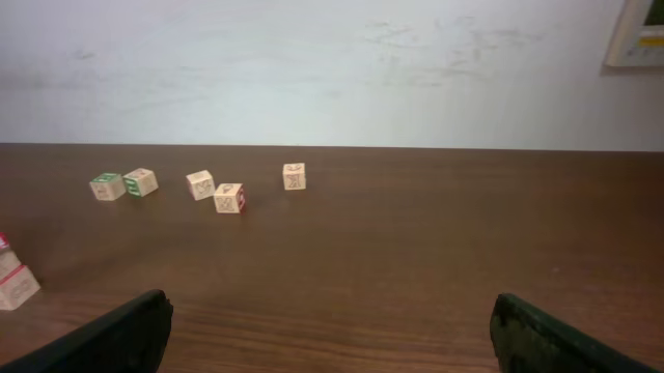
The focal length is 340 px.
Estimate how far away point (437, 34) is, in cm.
51.9
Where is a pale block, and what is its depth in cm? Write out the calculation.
Pixel: (199, 180)
Edges: (197, 172), (205, 198)
Span in the image = sqrt((205 - 197)**2 + (198 - 172)**2) = 27 px
Physical span ~ 3.9 cm
Depth = focal length * physical span / span in the image = 340 * 3.9 / 27 = 49.1 cm
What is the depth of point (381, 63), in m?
0.550
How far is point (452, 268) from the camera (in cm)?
34.4
